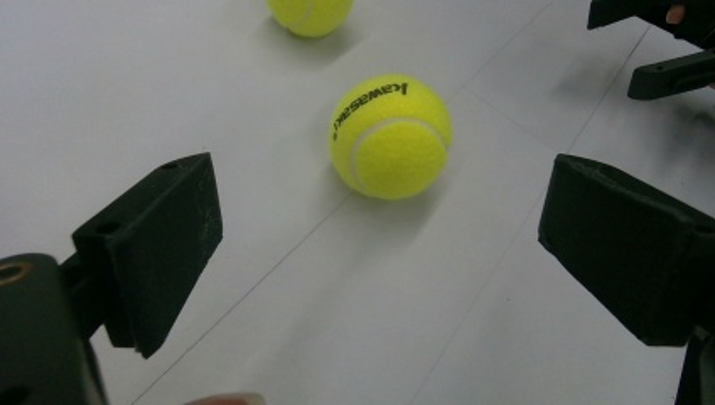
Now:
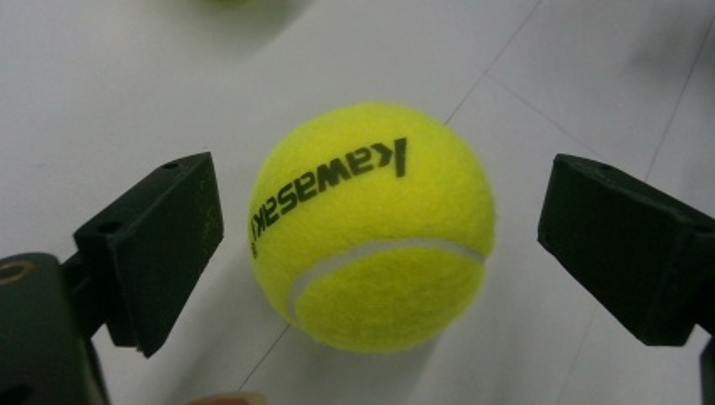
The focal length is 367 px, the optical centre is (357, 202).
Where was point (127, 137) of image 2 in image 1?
[254, 105]
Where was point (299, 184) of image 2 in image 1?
[360, 100]
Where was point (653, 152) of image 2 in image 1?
[574, 139]
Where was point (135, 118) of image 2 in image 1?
[258, 96]
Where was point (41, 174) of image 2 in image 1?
[211, 119]
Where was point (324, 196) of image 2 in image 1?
[371, 102]
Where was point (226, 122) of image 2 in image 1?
[307, 102]
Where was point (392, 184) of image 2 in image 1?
[399, 98]
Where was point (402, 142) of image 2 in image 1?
[405, 84]
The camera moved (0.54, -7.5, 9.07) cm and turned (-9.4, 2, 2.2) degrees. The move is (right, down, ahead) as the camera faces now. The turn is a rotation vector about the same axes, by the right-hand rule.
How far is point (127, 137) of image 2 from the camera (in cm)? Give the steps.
In image 1: (254, 105)
Lens distortion: small
Corrected for the turn = (254, 105) rotated by (9.4, -2, -2.2) degrees = (228, 40)
Shift in x = 228 − 127 = 101 px
Pixels from centre = 228 − 357 = -129 px
Depth = (focal length × move right − pixels from centre × move ahead) ÷ shift = (367 × 0.54 − (-129) × 9.07) ÷ 101 = (198.18 − (-1170.03)) ÷ 101 = 1368.21 ÷ 101 = 13.5 cm
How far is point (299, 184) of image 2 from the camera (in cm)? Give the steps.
In image 1: (360, 100)
Lens distortion: small
Corrected for the turn = (360, 100) rotated by (9.4, -2, -2.2) degrees = (342, 32)
Shift in y = 32 − 184 = -152 px
Pixels from centre = 32 − 202 = -170 px
Depth = (focal length × move down − pixels from centre × move ahead) ÷ shift = (367 × (-7.5) − (-170) × 9.07) ÷ (-152) = (-2752.5 − (-1541.9)) ÷ (-152) = -1210.6 ÷ (-152) = 8.0 cm
